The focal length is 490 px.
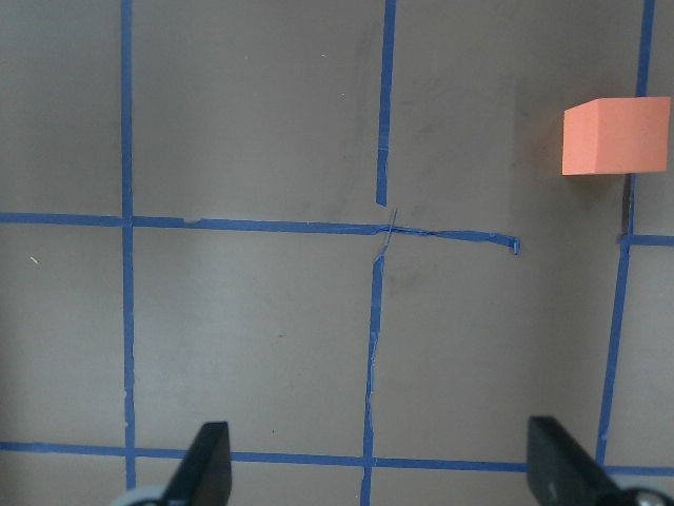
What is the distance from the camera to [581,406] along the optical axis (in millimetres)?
489

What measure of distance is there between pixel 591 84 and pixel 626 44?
0.046 m

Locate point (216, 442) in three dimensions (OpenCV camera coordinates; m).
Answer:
(-0.033, 0.051, 0.132)

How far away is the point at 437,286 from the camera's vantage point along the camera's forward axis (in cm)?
47.5

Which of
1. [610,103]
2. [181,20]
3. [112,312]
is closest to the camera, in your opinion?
[610,103]

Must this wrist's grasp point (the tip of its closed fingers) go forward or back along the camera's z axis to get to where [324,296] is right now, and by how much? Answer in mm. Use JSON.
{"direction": "forward", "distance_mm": 318}

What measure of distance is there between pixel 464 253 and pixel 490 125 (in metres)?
0.121

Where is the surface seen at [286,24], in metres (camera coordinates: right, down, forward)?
(-0.047, -0.210, 0.446)

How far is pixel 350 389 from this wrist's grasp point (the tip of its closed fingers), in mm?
339

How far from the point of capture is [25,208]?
0.472m

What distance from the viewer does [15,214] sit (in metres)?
0.473

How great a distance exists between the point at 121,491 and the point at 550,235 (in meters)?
0.506

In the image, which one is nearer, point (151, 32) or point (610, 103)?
point (610, 103)

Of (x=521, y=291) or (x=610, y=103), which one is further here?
(x=521, y=291)

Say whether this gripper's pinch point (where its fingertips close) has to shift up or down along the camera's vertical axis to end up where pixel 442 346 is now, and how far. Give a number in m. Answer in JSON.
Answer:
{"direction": "down", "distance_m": 0.033}

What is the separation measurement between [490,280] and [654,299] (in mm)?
161

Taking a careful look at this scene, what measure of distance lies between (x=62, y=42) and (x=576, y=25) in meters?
0.473

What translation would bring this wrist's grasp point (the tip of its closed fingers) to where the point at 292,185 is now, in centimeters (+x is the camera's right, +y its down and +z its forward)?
(-5.6, -12.4, 30.4)

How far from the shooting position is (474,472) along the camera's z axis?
1.639 feet

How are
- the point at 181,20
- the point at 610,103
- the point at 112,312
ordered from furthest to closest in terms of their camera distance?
1. the point at 112,312
2. the point at 181,20
3. the point at 610,103

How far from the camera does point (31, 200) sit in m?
0.471

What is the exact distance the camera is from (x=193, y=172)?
18.30 inches

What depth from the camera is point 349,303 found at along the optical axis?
0.479 metres

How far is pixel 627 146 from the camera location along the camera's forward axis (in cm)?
39.9

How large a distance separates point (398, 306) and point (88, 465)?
0.360m

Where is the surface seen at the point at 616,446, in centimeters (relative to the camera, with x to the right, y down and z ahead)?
(28.2, 19.4, 49.4)
